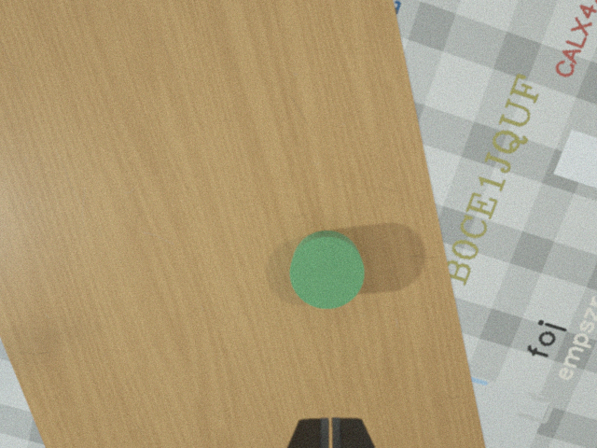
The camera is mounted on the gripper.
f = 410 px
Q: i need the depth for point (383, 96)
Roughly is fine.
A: approximately 0.25 m
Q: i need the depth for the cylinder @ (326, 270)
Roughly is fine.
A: approximately 0.25 m
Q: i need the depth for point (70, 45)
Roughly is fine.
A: approximately 0.26 m
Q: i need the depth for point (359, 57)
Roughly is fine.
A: approximately 0.25 m
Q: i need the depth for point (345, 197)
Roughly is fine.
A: approximately 0.26 m
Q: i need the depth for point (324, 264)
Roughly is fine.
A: approximately 0.25 m
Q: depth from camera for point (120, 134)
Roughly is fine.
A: approximately 0.27 m
